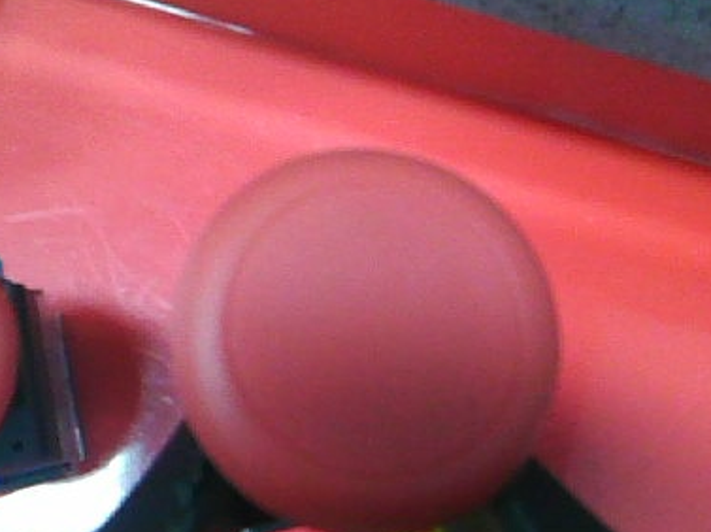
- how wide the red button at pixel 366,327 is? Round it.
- About 4 centimeters
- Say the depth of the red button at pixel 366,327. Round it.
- About 8 centimeters
